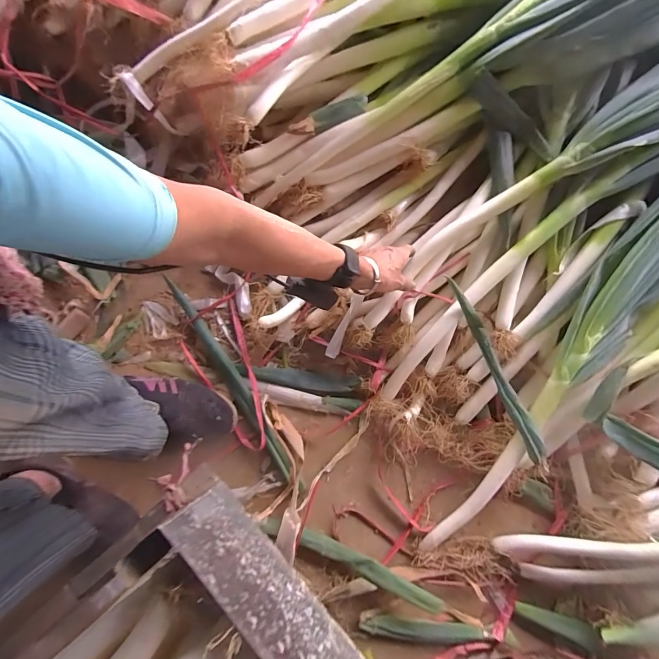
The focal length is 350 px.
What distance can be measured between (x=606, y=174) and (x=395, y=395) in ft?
1.480

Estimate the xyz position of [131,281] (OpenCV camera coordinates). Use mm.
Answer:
(-369, -88, 649)

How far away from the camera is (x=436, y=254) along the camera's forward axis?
0.570 meters

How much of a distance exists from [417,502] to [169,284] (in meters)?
0.578

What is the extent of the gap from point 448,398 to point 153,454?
46.1cm

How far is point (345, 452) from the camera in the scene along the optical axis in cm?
59.5

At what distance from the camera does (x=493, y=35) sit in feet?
1.648

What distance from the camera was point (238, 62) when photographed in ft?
1.621

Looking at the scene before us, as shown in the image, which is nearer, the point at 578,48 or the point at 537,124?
the point at 578,48

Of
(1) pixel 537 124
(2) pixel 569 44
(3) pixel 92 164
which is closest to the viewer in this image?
(3) pixel 92 164

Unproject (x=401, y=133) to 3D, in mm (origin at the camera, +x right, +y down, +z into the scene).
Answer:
(117, -317, 565)

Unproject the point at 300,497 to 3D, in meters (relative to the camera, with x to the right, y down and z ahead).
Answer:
(-0.049, 0.280, 0.579)

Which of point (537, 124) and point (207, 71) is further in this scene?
point (537, 124)

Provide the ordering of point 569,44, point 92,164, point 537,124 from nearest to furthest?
1. point 92,164
2. point 569,44
3. point 537,124

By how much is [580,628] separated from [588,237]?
0.602 m

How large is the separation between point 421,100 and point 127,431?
63.3 cm

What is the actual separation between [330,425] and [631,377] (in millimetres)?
470

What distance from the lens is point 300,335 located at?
62.2cm

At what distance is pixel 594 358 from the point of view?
0.528m

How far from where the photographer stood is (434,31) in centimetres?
55.7

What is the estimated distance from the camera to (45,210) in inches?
7.39

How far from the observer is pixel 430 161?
0.587m
